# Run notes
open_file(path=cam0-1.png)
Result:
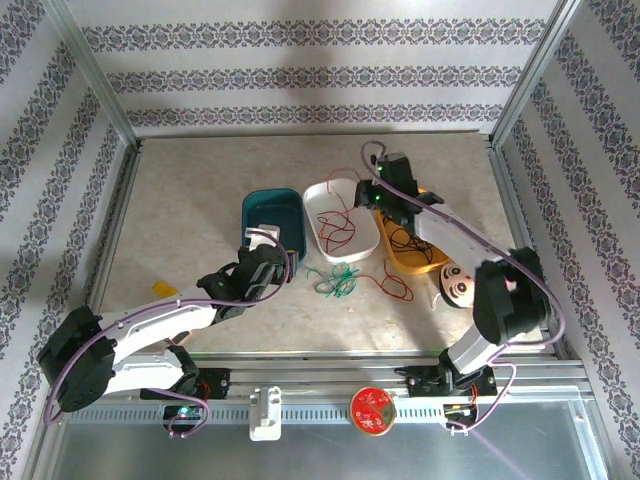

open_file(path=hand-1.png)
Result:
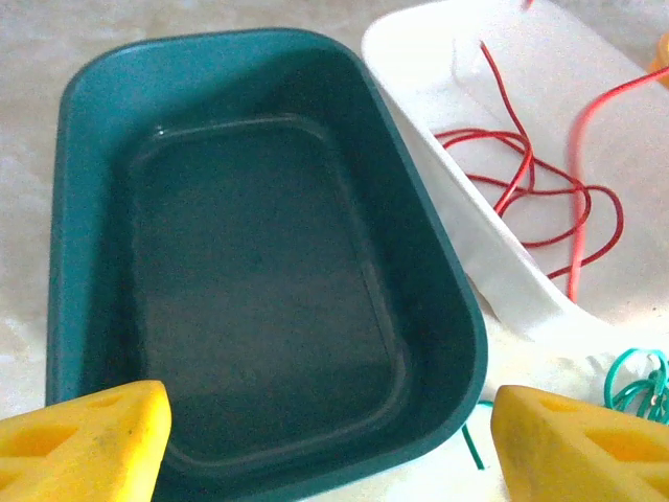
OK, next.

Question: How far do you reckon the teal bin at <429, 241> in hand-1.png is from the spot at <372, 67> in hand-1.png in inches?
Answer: 4.5 in.

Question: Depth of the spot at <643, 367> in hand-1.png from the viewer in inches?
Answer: 9.1 in.

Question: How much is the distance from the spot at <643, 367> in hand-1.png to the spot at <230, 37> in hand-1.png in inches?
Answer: 11.9 in.

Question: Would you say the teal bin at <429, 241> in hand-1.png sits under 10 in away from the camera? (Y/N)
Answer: Y.

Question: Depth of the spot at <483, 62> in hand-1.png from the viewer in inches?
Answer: 12.8 in.

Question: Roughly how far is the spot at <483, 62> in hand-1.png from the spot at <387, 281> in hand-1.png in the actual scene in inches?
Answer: 8.3 in.

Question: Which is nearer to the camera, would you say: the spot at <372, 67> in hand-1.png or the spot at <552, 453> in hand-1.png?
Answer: The spot at <552, 453> in hand-1.png.

